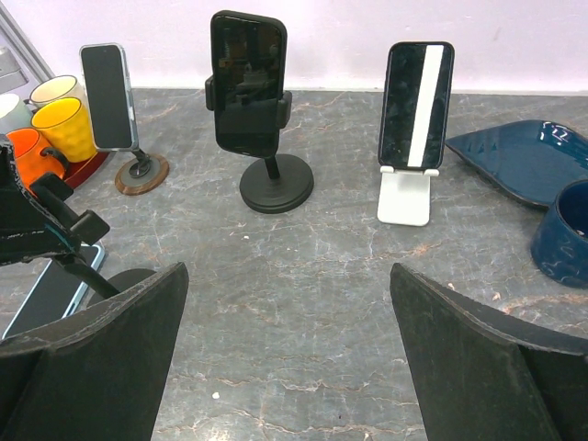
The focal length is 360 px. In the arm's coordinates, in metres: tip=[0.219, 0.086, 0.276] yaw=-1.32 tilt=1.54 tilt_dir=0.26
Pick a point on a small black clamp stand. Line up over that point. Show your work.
Small black clamp stand: at (277, 184)
Where the gripper would land: (333, 407)
Error right in the image ≈ -0.059 m
Error up in the image ≈ 0.296 m
Image right, in the arm's axes = (cos(yaw), sin(yaw)) = (cos(-1.32), sin(-1.32)) = (0.248, -0.969)
Image up, in the arm's axes = (-sin(yaw), cos(yaw)) = (0.969, 0.248)
Move = error right × image right + error up × image up = -0.059 × (0.248, -0.969) + 0.296 × (0.969, 0.248) = (0.272, 0.131) m
Target = tip + move = (0.219, 0.086) + (0.272, 0.131) = (0.491, 0.217) m
Length of the move = √(0.272² + 0.131²) = 0.302 m
Already lined up (within 0.02 m)? 0.302 ≥ 0.02, so no
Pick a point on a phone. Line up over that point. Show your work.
Phone: at (417, 91)
Where the gripper would land: (333, 407)
Error right in the image ≈ 0.132 m
Error up in the image ≈ 0.304 m
Image right, in the arm's axes = (cos(yaw), sin(yaw)) = (cos(-1.32), sin(-1.32)) = (0.248, -0.969)
Image up, in the arm's axes = (-sin(yaw), cos(yaw)) = (0.969, 0.248)
Move = error right × image right + error up × image up = 0.132 × (0.248, -0.969) + 0.304 × (0.969, 0.248) = (0.327, -0.053) m
Target = tip + move = (0.219, 0.086) + (0.327, -0.053) = (0.546, 0.033) m
Length of the move = √(0.327² + (-0.053)²) = 0.331 m
Already lined up (within 0.02 m)? 0.331 ≥ 0.02, so no
